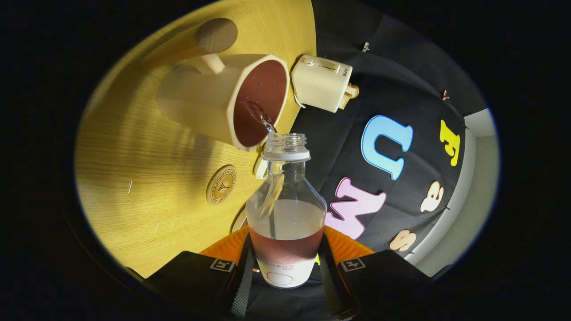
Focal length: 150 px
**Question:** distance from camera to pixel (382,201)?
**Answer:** 0.655 m

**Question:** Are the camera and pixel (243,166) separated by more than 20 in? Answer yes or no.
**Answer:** No

